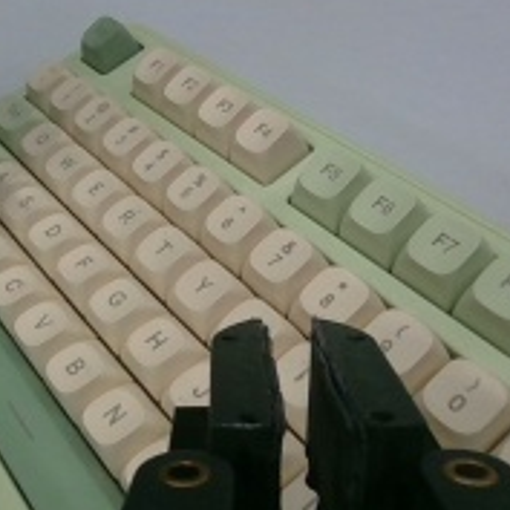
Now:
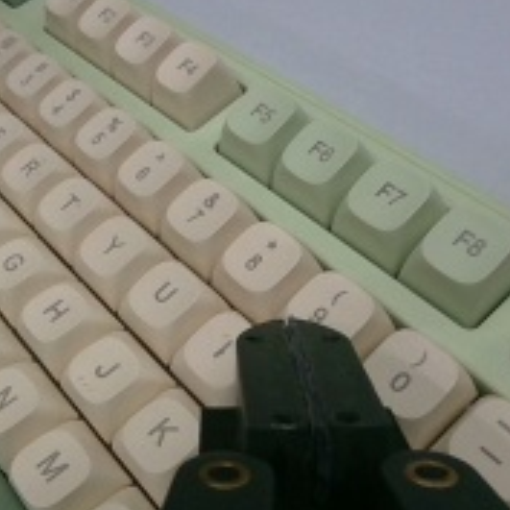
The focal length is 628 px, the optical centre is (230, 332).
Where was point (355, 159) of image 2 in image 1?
[414, 213]
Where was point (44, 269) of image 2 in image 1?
[143, 305]
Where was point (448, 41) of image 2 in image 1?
[490, 99]
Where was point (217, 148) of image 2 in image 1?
[289, 200]
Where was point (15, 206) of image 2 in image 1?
[114, 250]
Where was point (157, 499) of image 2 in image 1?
hidden
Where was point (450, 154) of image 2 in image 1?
[495, 202]
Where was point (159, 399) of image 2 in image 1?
hidden
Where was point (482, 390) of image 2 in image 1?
out of view
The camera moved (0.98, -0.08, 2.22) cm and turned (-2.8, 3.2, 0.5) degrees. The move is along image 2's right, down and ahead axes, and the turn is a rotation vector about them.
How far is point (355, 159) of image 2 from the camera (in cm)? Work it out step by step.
Match in image 1: (414, 213)
Lens distortion: small
Without the rotation = (414, 213) rotated by (2.8, -3.2, -0.5) degrees = (377, 181)
Parallax in x = 377 - 355 = 22 px
Pixels from centre = 377 - 230 = 147 px
Depth = (focal length * move right - pixels from centre * move ahead) / parallax = (628 * 0.98 - 147 * 2.22) / 22 = (615.44 - 326.34) / 22 = 289.1 / 22 = 13.1 cm
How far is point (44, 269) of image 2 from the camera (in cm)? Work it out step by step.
Match in image 1: (143, 305)
Lens distortion: small
Without the rotation = (143, 305) rotated by (2.8, -3.2, -0.5) degrees = (106, 275)
Parallax in x = 106 - 44 = 62 px
Pixels from centre = 106 - 230 = -124 px
Depth = (focal length * move right - pixels from centre * move ahead) / parallax = (628 * 0.98 - (-124) * 2.22) / 62 = (615.44 - (-275.28)) / 62 = 890.72 / 62 = 14.4 cm
